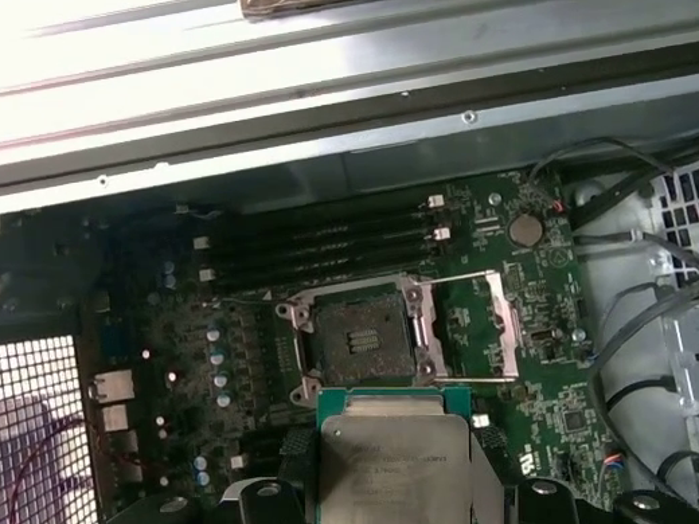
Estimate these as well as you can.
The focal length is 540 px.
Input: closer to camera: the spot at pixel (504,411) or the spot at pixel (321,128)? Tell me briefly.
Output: The spot at pixel (321,128), I think.
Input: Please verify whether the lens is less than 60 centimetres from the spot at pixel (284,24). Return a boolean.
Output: true
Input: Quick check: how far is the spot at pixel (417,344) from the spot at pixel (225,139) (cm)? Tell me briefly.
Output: Estimated: 18.9 centimetres.
